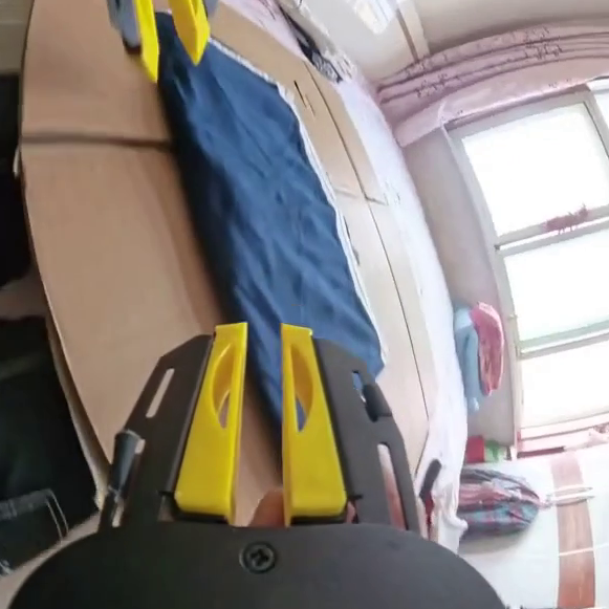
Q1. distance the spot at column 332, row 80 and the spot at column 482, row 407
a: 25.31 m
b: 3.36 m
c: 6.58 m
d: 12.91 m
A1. b

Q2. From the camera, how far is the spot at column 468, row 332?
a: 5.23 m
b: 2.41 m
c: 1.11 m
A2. b

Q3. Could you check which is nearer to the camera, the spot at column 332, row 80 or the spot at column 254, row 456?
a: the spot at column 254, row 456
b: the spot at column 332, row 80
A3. a

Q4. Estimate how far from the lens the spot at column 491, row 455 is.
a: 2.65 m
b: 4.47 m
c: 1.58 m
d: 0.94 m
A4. a

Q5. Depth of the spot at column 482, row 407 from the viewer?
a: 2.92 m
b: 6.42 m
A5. a

